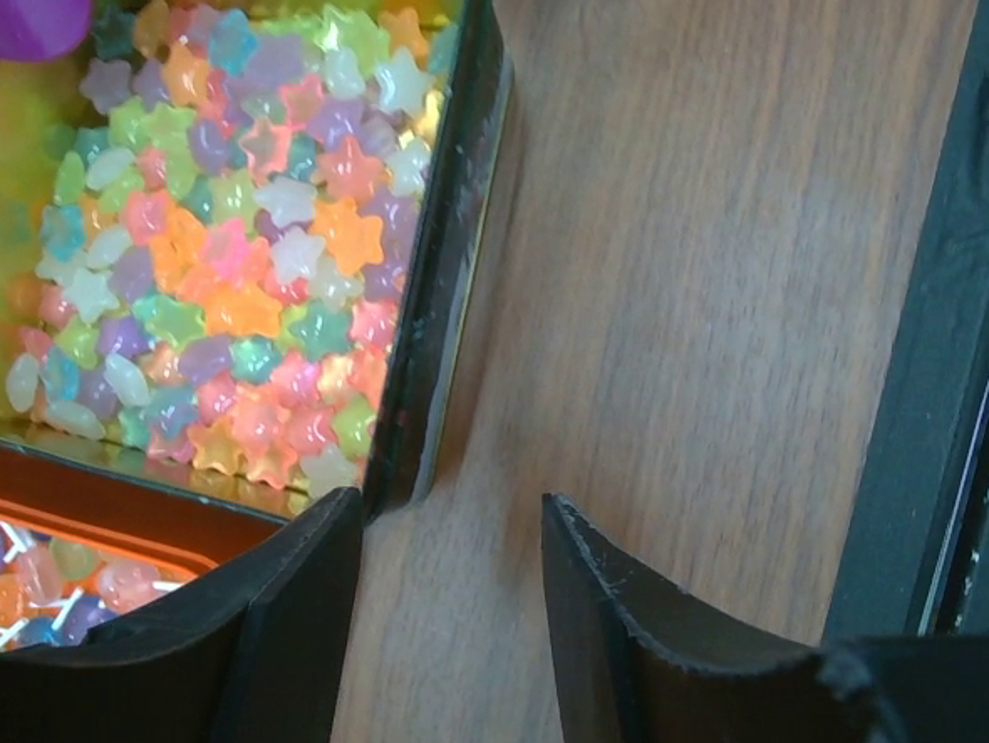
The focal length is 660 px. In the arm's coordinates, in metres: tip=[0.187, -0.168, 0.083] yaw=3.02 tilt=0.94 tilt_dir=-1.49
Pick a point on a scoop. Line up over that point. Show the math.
Scoop: pixel (9, 24)
Where the gripper would land: (517, 486)
Error right in the image: about -0.155 m
Error up in the image: about 0.150 m
Image right, in the arm's axes = (cos(yaw), sin(yaw)) = (cos(3.02), sin(3.02)) = (-0.993, 0.121)
Image up, in the arm's axes = (-sin(yaw), cos(yaw)) = (-0.121, -0.993)
Move = error right * image right + error up * image up = -0.155 * (-0.993, 0.121) + 0.150 * (-0.121, -0.993) = (0.136, -0.168) m
Goal = tip + move = (0.187, -0.168) + (0.136, -0.168) = (0.323, -0.336) m
Length of the move = sqrt(0.136^2 + (-0.168)^2) = 0.216 m
Already lined up (within 0.02 m)? 0.216 >= 0.02, so no
